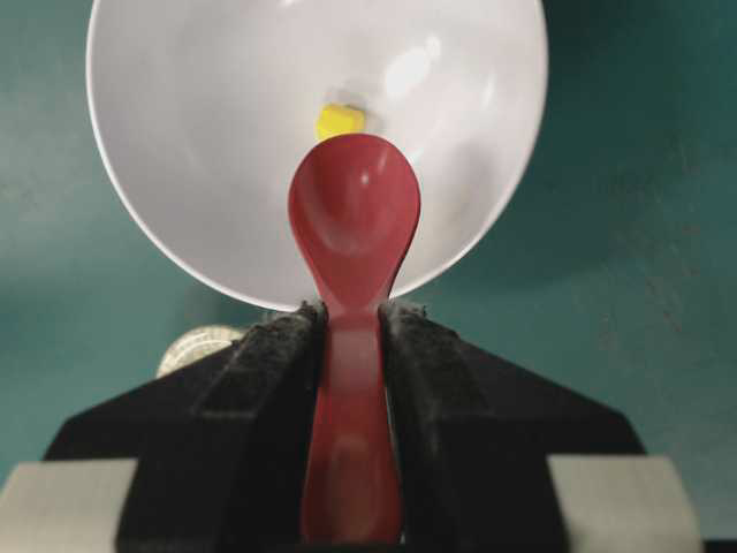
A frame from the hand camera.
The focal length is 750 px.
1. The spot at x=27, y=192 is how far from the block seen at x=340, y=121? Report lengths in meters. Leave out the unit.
0.159
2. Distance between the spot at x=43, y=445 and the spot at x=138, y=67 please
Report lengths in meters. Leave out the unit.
0.202
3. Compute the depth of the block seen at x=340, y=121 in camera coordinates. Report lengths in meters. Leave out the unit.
0.282
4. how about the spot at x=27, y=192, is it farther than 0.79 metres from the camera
nope
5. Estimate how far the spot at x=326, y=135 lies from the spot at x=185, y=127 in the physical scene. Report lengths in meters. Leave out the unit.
0.052
